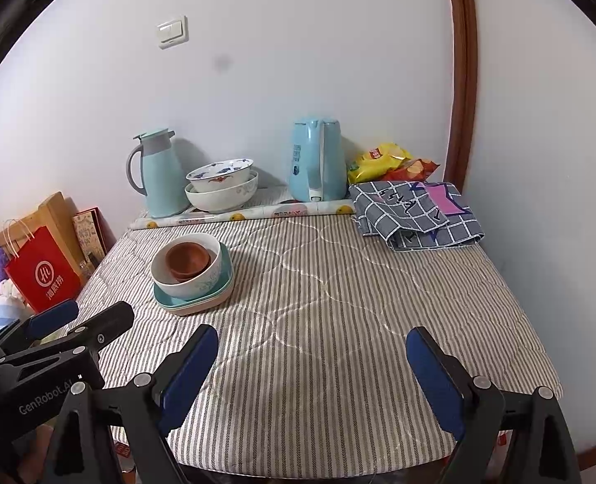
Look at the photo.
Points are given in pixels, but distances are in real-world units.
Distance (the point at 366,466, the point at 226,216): 22 inches
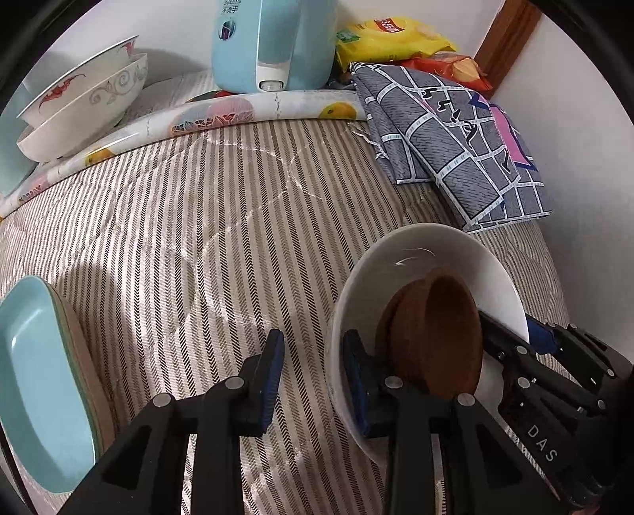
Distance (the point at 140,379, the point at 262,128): 9 inches
